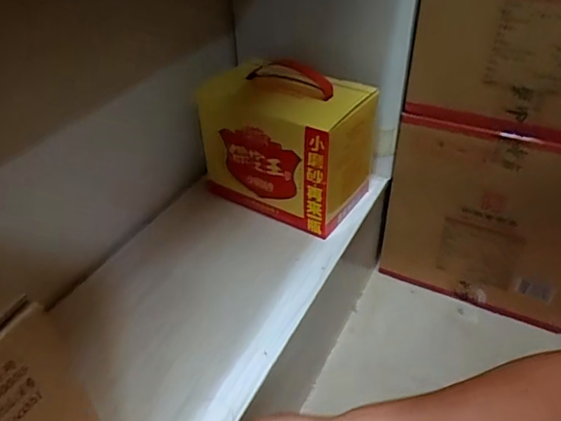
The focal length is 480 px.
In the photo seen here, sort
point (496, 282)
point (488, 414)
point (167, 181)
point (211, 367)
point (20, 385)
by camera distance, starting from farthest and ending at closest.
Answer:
point (496, 282) → point (167, 181) → point (211, 367) → point (488, 414) → point (20, 385)

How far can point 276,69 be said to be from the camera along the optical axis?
1.915 ft

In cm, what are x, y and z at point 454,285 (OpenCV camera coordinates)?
(28.0, 12.0, 76.8)

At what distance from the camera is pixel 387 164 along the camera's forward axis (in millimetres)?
695

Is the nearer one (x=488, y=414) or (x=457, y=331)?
(x=488, y=414)

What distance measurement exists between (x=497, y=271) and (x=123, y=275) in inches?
21.04

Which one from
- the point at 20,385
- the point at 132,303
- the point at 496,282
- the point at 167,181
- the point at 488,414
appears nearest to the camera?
the point at 20,385

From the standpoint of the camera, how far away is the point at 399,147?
0.67m

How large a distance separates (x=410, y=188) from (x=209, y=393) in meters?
0.43

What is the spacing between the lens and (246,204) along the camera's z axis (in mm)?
636

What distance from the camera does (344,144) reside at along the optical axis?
22.11 inches

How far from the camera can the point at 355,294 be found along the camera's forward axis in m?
0.83

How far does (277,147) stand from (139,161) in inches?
7.74

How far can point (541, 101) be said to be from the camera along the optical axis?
0.57 metres

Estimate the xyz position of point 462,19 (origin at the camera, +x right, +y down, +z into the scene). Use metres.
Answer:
(0.209, -0.219, 0.548)

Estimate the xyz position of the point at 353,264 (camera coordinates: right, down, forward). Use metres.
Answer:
(0.123, 0.090, 0.804)

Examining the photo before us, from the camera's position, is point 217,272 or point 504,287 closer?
point 217,272

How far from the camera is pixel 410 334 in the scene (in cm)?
74.4

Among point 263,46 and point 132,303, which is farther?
point 263,46

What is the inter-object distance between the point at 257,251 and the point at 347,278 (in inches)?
10.23

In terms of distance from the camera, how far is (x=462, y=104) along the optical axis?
0.60m

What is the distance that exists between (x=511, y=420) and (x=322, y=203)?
11.92 inches
